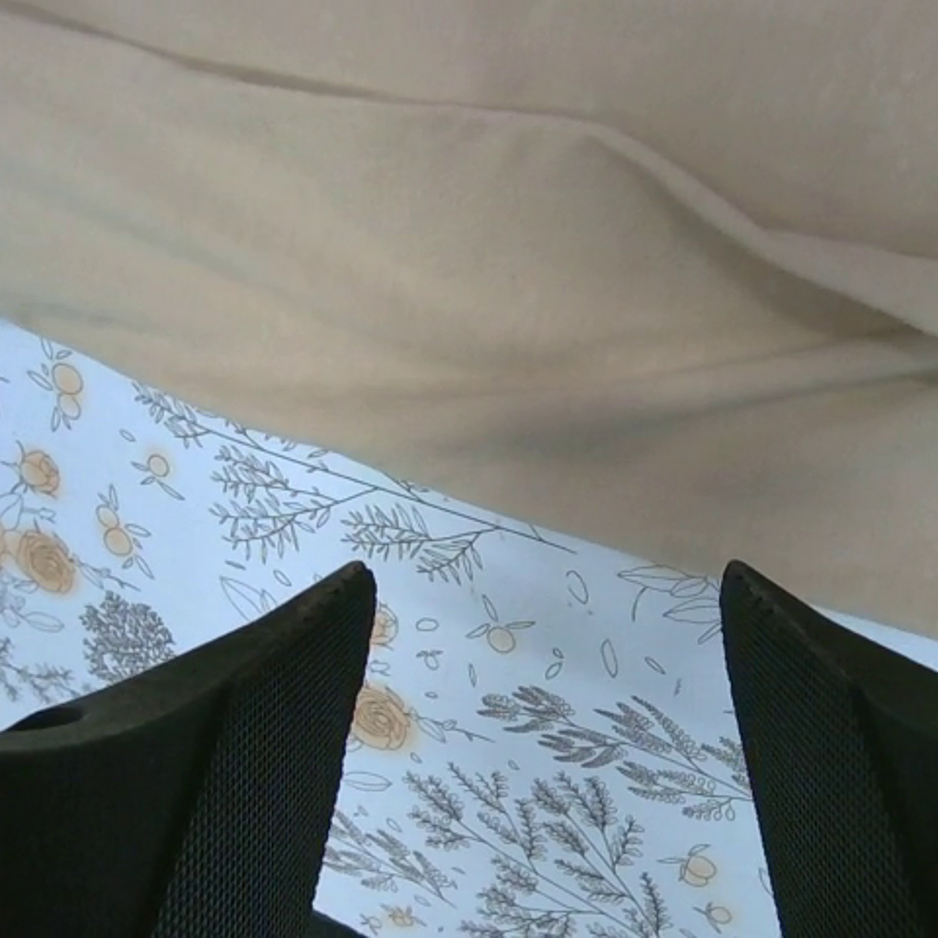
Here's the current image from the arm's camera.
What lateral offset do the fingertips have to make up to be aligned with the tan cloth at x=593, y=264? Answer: right: 11 mm
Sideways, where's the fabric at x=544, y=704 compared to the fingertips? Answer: left: 1 mm
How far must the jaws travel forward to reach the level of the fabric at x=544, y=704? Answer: 20 mm
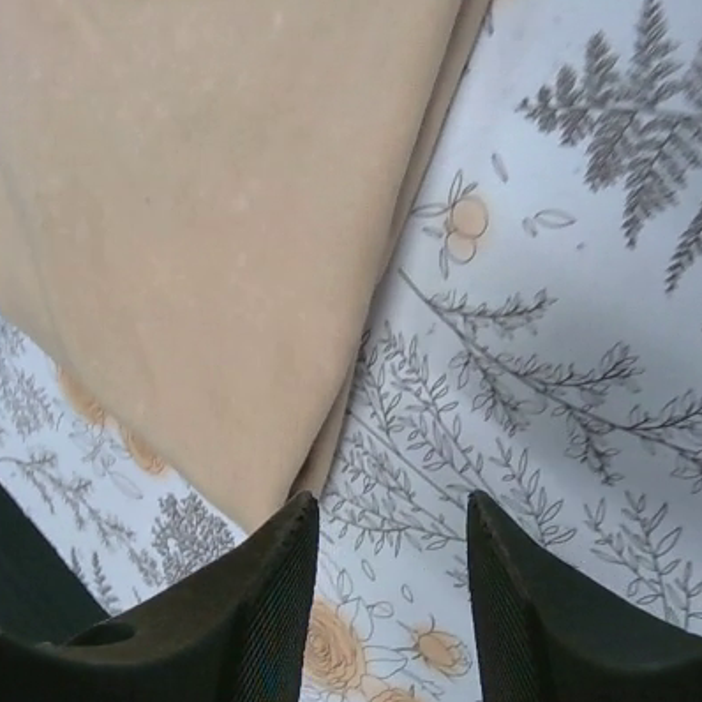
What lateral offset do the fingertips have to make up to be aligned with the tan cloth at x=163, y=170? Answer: left: 66 mm
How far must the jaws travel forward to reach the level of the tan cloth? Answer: 97 mm
